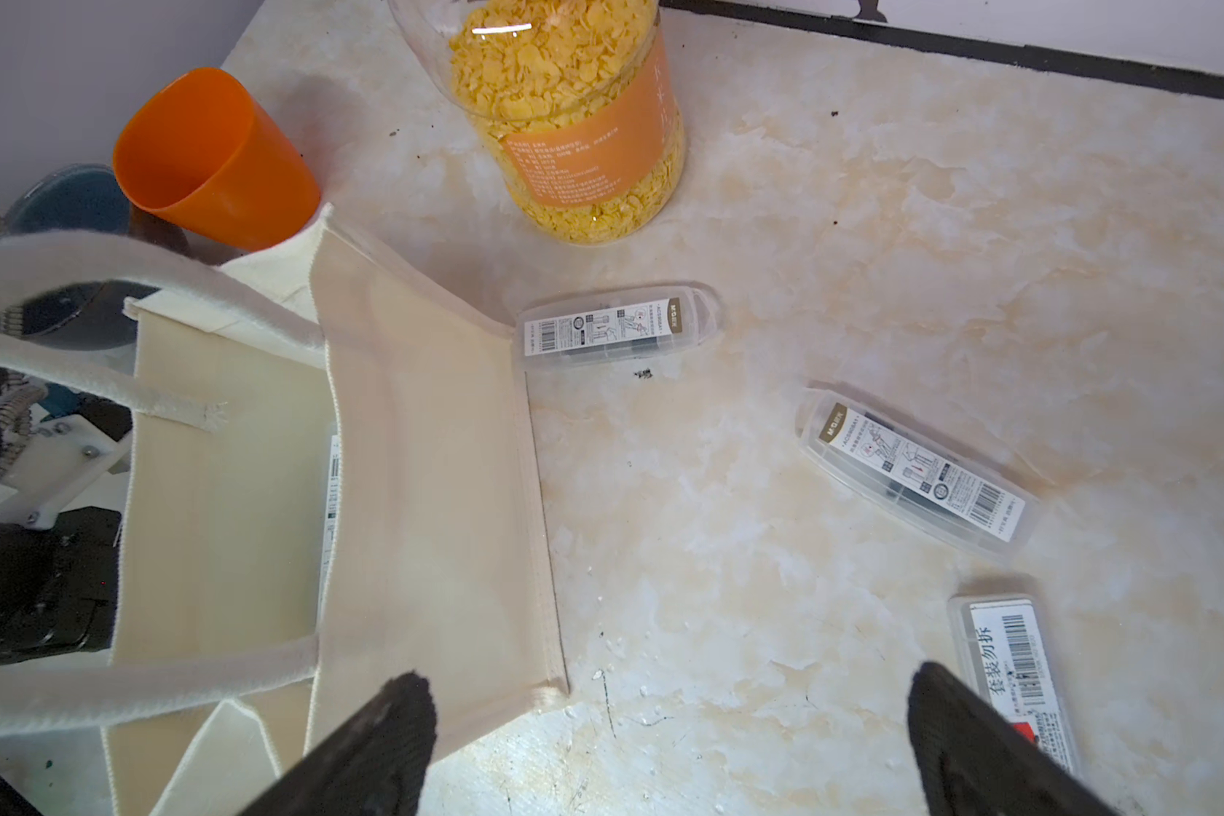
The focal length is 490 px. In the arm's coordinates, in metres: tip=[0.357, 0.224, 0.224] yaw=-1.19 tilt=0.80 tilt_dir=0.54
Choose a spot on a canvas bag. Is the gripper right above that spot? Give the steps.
Canvas bag: at (427, 467)
Where the gripper would land: (730, 634)
Gap right in the picture ≈ -0.144 m
Gap up in the picture ≈ 0.075 m
Picture right, in the arm's axes = (cos(yaw), sin(yaw)) = (cos(-1.19), sin(-1.19)) = (0.372, -0.928)
Picture up, in the arm's axes = (-sin(yaw), cos(yaw)) = (0.928, 0.372)
Move = gap right · picture right + gap up · picture up = -0.144 · (0.372, -0.928) + 0.075 · (0.928, 0.372) = (0.016, 0.162) m
New position = tip + move = (0.357, 0.224) + (0.016, 0.162) = (0.373, 0.386) m
Length of the move = √(0.016² + 0.162²) = 0.163 m
Lined up (within 0.02 m)? 0.163 ≥ 0.02, so no
